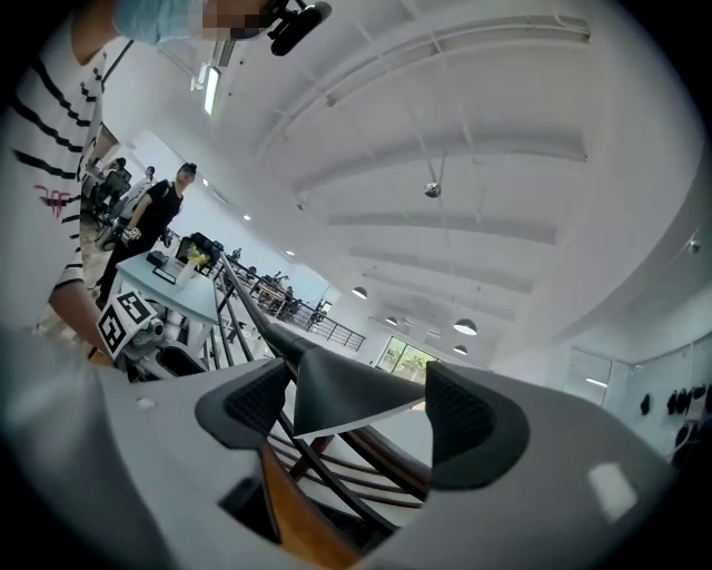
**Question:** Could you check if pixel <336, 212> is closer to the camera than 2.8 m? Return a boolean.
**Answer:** false

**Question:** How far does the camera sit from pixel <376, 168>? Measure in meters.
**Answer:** around 2.58 m

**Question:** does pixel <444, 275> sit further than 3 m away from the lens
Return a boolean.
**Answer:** true

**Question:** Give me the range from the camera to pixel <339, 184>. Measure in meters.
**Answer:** around 3.55 m

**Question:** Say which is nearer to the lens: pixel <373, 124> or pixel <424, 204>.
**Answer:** pixel <373, 124>

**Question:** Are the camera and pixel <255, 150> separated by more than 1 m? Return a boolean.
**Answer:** true

